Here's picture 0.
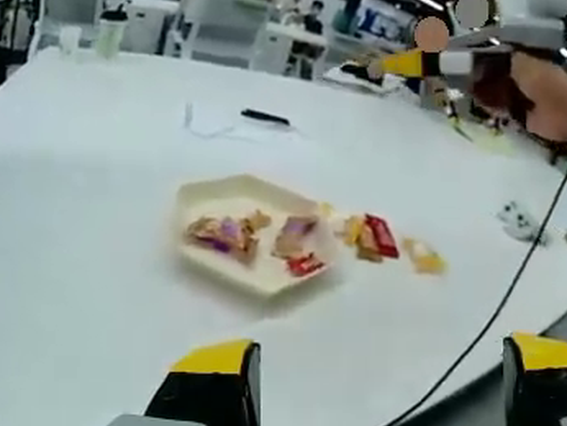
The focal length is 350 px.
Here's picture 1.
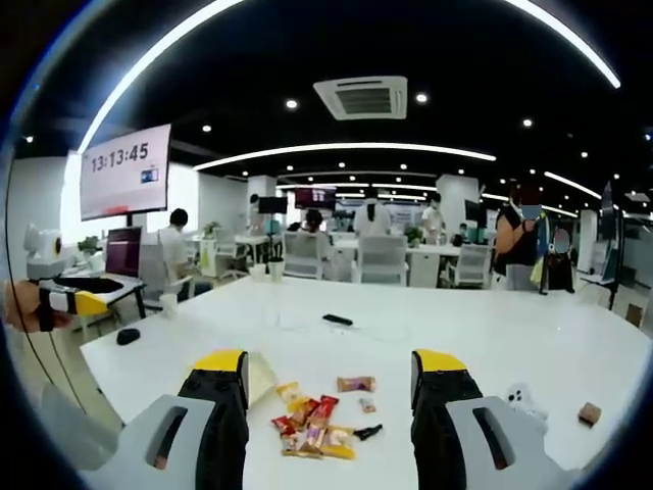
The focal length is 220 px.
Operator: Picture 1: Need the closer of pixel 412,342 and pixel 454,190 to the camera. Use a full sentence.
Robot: For pixel 412,342 versus pixel 454,190, closer to the camera is pixel 412,342.
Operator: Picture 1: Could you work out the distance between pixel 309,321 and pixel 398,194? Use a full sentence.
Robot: Taking depth into account, pixel 309,321 and pixel 398,194 are 5239 mm apart.
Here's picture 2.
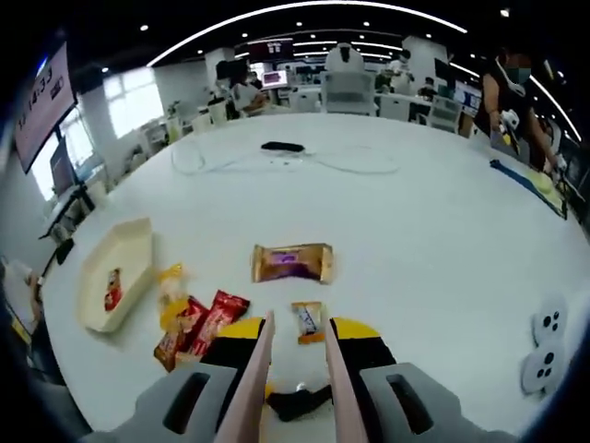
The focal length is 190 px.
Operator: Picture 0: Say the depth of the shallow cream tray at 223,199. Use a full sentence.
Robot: The range from the camera to the shallow cream tray at 223,199 is 483 mm.
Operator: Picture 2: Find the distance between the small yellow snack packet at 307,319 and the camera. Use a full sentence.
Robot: From the lens, the small yellow snack packet at 307,319 is about 160 mm away.
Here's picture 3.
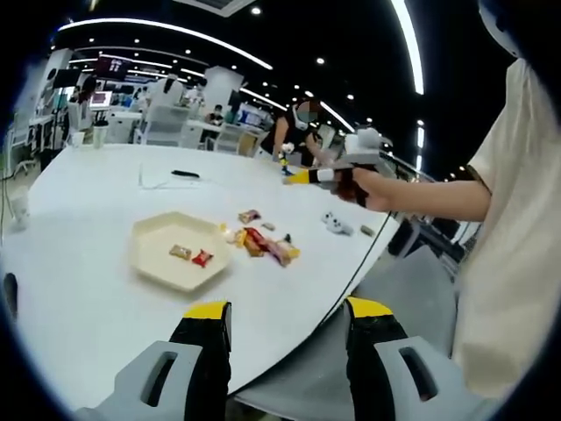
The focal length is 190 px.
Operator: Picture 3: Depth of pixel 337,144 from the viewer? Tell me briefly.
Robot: Pixel 337,144 sits 5091 mm from the camera.
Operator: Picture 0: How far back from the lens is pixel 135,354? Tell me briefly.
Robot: The range from the camera to pixel 135,354 is 268 mm.
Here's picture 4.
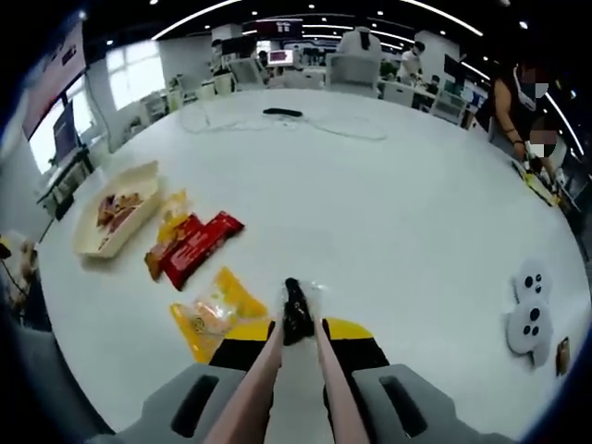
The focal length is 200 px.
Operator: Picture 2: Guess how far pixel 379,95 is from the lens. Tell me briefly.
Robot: From the lens, pixel 379,95 is about 1831 mm away.
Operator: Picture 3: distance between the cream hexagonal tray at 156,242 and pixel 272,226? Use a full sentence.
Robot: The actual distance between the cream hexagonal tray at 156,242 and pixel 272,226 is close to 342 mm.
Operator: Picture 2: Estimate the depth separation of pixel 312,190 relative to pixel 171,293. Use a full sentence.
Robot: The offset in depth of pixel 312,190 relative to pixel 171,293 is 142 mm.
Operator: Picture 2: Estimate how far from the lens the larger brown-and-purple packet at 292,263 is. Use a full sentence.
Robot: The larger brown-and-purple packet at 292,263 has a depth from the camera of 189 mm.
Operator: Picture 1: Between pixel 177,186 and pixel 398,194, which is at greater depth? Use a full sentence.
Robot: Comparing pixel 398,194 and pixel 177,186, the more distant object is pixel 398,194.
